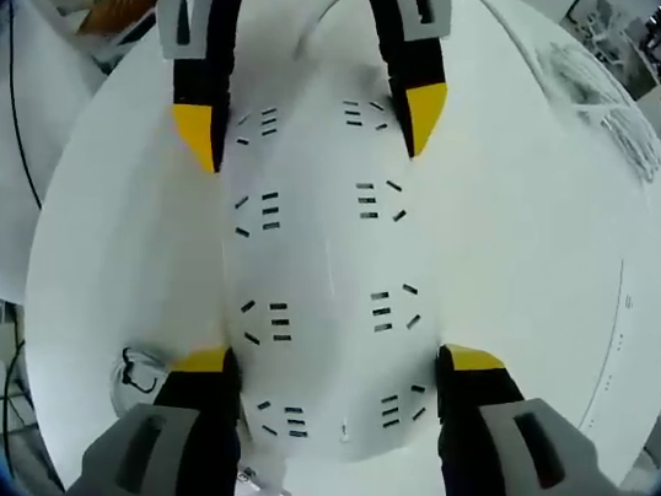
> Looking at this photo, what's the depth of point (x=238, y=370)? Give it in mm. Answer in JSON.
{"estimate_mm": 99}
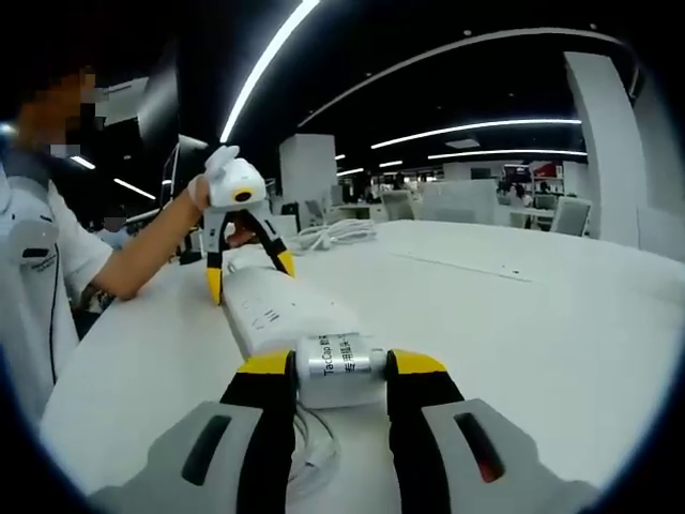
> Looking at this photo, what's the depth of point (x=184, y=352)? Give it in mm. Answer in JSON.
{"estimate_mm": 158}
